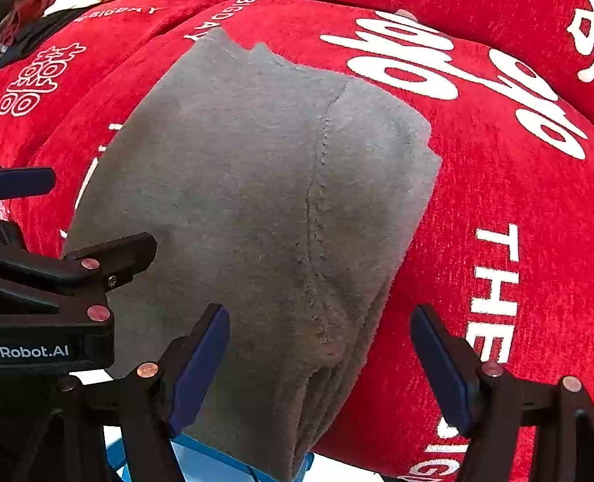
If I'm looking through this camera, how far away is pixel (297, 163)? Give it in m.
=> 0.168
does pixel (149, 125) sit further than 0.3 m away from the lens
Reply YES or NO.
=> NO
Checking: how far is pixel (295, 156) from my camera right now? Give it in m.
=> 0.170
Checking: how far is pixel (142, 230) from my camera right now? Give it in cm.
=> 16.0
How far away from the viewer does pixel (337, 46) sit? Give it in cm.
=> 28.9
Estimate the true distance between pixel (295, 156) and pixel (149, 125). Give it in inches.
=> 4.3
